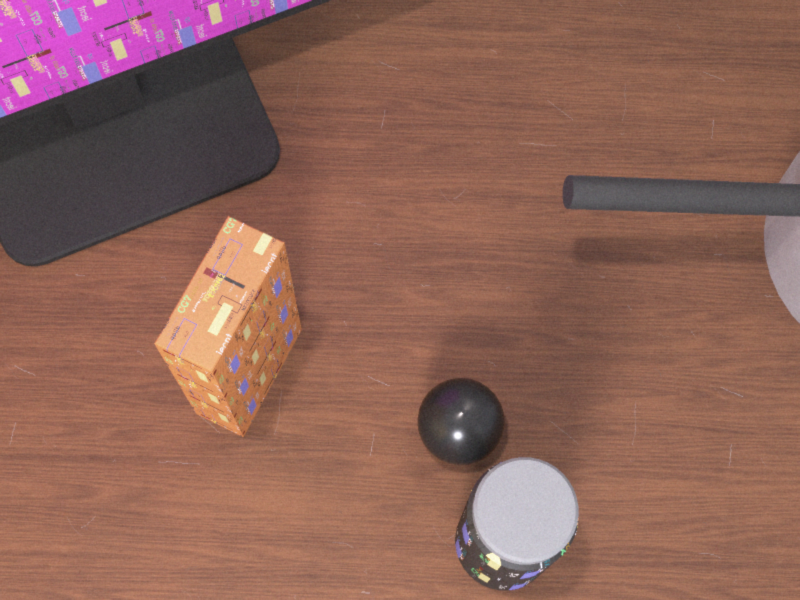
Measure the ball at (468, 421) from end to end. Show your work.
True size: about 5.9 cm
Edges: (417, 421), (504, 421)
Size in the image = 504 - 417 = 87 px
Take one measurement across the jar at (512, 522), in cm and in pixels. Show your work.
True size: about 6.7 cm
Edges: (466, 503), (569, 546)
Size in the image = sqrt((569 - 466)^2 + (546 - 503)^2) = 112 px
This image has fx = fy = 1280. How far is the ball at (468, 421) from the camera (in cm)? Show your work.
Distance from the camera = focal length * true size / size in the image = 1280 * 5.9 / 87 = 86.8 cm
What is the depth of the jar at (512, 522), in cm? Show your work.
Distance from the camera = focal length * true size / size in the image = 1280 * 6.7 / 112 = 76.6 cm
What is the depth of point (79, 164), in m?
0.963
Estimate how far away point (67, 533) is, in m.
0.887
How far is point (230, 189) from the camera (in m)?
0.963
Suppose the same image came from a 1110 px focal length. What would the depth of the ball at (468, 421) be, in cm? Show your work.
Distance from the camera = focal length * true size / size in the image = 1110 * 5.9 / 87 = 75.3 cm
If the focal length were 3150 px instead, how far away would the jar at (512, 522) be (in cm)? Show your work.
Distance from the camera = focal length * true size / size in the image = 3150 * 6.7 / 112 = 188.4 cm
